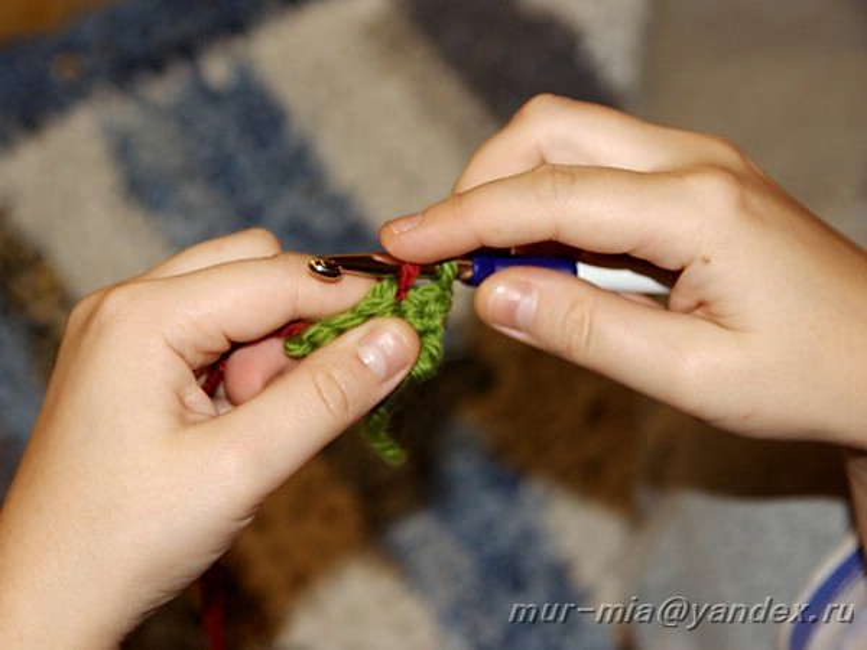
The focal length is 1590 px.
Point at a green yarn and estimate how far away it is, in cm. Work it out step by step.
Pixel: (415, 314)
Edge pixels: (364, 435), (445, 262)
Span in the image = √((445 − 364)² + (435 − 262)²) = 191 px
Real span ≈ 4.7 cm
Distance = focal length × real span ÷ span in the image = 1590 × 4.7 ÷ 191 = 39.1 cm
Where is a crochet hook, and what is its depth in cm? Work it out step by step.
Pixel: (487, 267)
Edge pixels: (308, 262), (666, 288)
Span in the image = √((666 − 308)² + (288 − 262)²) = 359 px
Real span ≈ 8.8 cm
Distance = focal length × real span ÷ span in the image = 1590 × 8.8 ÷ 359 = 39.0 cm
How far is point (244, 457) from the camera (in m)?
0.351
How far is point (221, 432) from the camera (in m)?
0.353
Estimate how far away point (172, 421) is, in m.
0.358
